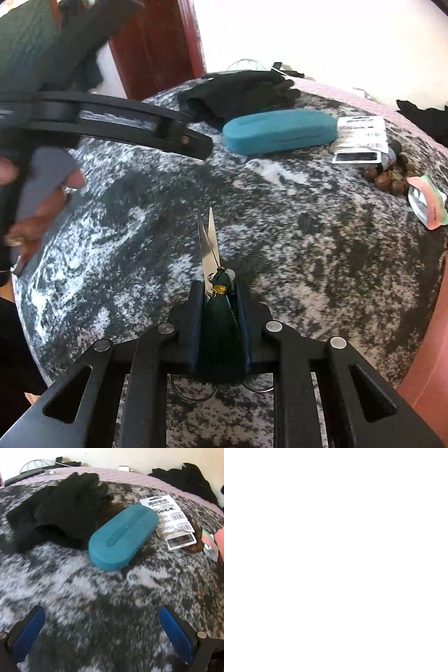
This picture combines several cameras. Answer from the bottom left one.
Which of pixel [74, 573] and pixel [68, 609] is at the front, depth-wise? Pixel [68, 609]
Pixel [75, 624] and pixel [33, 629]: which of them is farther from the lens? Pixel [75, 624]
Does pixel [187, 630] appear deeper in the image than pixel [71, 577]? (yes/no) No
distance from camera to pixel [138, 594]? 15.1 cm
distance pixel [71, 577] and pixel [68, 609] 4.2 cm
